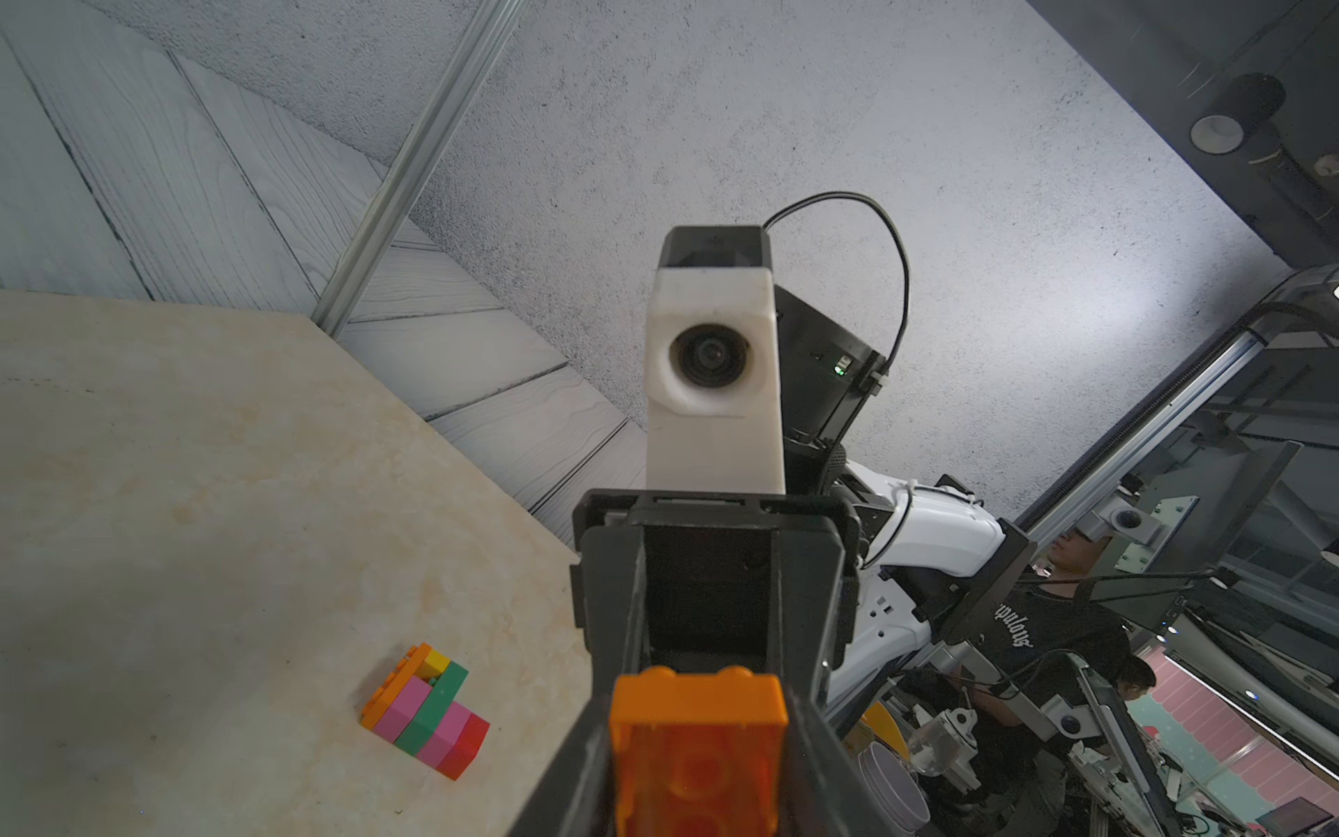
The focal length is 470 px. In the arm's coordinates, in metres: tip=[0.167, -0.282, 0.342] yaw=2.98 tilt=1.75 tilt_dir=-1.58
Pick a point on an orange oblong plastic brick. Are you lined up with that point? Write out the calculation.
Orange oblong plastic brick: at (694, 727)
Where the gripper would land, going straight down: below the picture
Offset right in the picture ~ -0.006 m
Offset up in the picture ~ -0.018 m (measured parallel to the ground, though from here the point appears above the landing spot)
Picture right, in the arm's axes = (cos(yaw), sin(yaw)) = (cos(2.98), sin(2.98)) = (-0.987, 0.161)
Picture up, in the arm's axes = (-sin(yaw), cos(yaw)) = (-0.161, -0.987)
Move = offset right * picture right + offset up * picture up = -0.006 * (-0.987, 0.161) + (-0.018) * (-0.161, -0.987) = (0.009, 0.017) m
Target = tip + move = (0.167, -0.282) + (0.009, 0.017) = (0.176, -0.265) m
Distance to move = sqrt(0.009**2 + 0.017**2) = 0.019 m
Lined up (within 0.02 m)? 0.019 < 0.02, so yes
